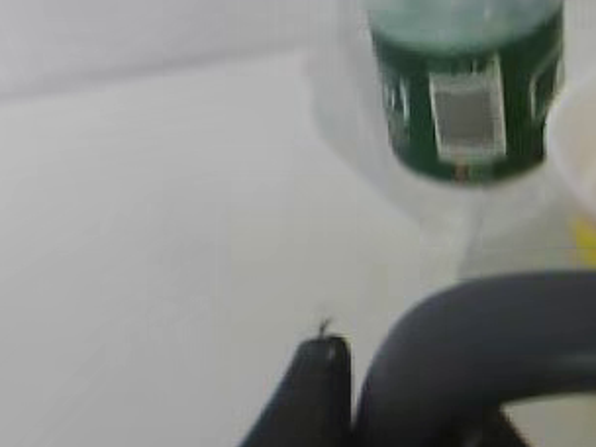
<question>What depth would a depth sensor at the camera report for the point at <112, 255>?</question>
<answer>13.3 inches</answer>
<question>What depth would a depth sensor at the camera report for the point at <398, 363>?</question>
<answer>3.6 inches</answer>
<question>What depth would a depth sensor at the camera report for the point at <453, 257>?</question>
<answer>12.0 inches</answer>
